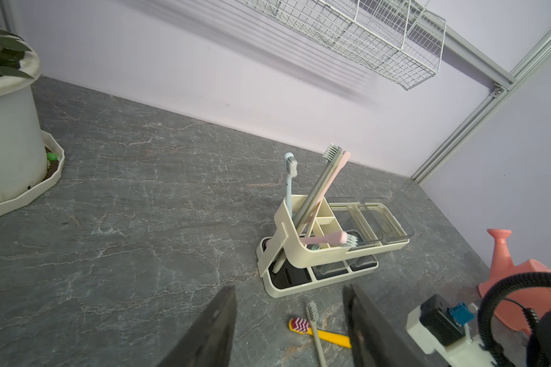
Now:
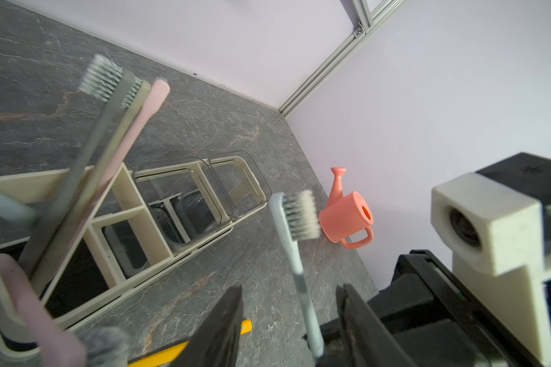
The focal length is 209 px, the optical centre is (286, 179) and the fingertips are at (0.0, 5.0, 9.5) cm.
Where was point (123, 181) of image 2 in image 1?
[323, 204]
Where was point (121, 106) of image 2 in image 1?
[331, 164]
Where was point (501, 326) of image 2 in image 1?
out of view
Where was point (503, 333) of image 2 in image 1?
out of view
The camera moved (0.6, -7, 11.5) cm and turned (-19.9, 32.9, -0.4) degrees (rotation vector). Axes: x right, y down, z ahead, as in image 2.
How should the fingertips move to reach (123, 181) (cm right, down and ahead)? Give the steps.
Match in image 1: (323, 204)
Lens distortion: small
Without the rotation = (323, 204) rotated by (19.9, -32.9, 0.4) degrees = (196, 127)
Shift in x = 196 - 123 = 73 px
Pixels from centre = 196 - 286 = -90 px
Depth = (focal length × move right - pixels from centre × move ahead) / shift = (209 × 0.6 - (-90) × 11.5) / 73 = (125.4 - (-1035)) / 73 = 1160.4 / 73 = 15.9 cm
Right of the camera = (x - centre x) × depth / focal length = (123 - 286) × 15.9 / 209 = -12.4 cm
Down from the camera = (y - centre y) × depth / focal length = (181 - 179) × 15.9 / 209 = 0.2 cm
Offset = (right, down, depth) - fingertips = (-12.4, 0.2, 15.9) - (0.0, 5.0, 9.5) = (-12.4, -4.8, 6.4) cm
Is that point where the fingertips would close? no
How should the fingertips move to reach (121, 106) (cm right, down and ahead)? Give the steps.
Match in image 1: (331, 164)
Lens distortion: small
Without the rotation = (331, 164) rotated by (19.9, -32.9, 0.4) degrees = (204, 81)
Shift in x = 204 - 121 = 83 px
Pixels from centre = 204 - 286 = -82 px
Depth = (focal length × move right - pixels from centre × move ahead) / shift = (209 × 0.6 - (-82) × 11.5) / 83 = (125.4 - (-943)) / 83 = 1068.4 / 83 = 12.9 cm
Right of the camera ≈ -10.2 cm
Down from the camera ≈ -4.3 cm
Offset = (right, down, depth) - fingertips = (-10.2, -4.3, 12.9) - (0.0, 5.0, 9.5) = (-10.2, -9.3, 3.4) cm
Is that point where the fingertips would close? no
